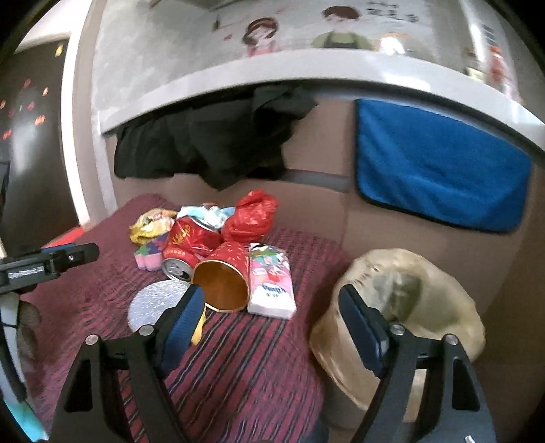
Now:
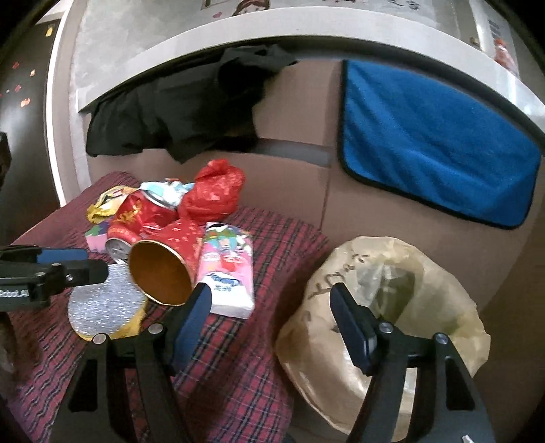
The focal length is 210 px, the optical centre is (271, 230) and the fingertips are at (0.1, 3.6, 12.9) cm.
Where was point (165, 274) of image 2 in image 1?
[223, 286]
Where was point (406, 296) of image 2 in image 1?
[415, 298]
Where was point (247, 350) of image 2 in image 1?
[290, 343]
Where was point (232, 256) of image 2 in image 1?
[276, 270]
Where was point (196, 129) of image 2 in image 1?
[232, 161]
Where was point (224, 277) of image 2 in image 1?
[271, 287]
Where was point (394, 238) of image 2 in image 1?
[402, 249]
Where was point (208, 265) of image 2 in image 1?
[259, 278]
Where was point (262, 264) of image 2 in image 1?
[298, 276]
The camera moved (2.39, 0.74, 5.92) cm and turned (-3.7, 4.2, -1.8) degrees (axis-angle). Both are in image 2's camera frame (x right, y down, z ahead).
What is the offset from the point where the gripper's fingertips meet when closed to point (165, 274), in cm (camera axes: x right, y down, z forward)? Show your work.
In image 1: (223, 286)
Lens distortion: too large to triangulate
Estimated depth ≈ 17.0 cm
Right of the camera ≈ -9.6 cm
Down from the camera ≈ 3.9 cm
Offset = (right, down, depth) - fingertips = (-9.6, 3.9, 17.0) - (0.1, 3.6, 12.9) = (-9.7, 0.3, 4.1) cm
Would the fingertips close on that exact spot? no
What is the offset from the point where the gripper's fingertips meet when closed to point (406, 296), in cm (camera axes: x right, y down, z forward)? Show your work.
In image 1: (415, 298)
Lens distortion: too large to triangulate
Estimated depth ≈ 25.8 cm
Right of the camera ≈ 20.4 cm
Down from the camera ≈ 9.9 cm
Offset = (right, down, depth) - fingertips = (20.4, 9.9, 25.8) - (0.1, 3.6, 12.9) = (20.3, 6.3, 12.9) cm
Would the fingertips close on that exact spot? no
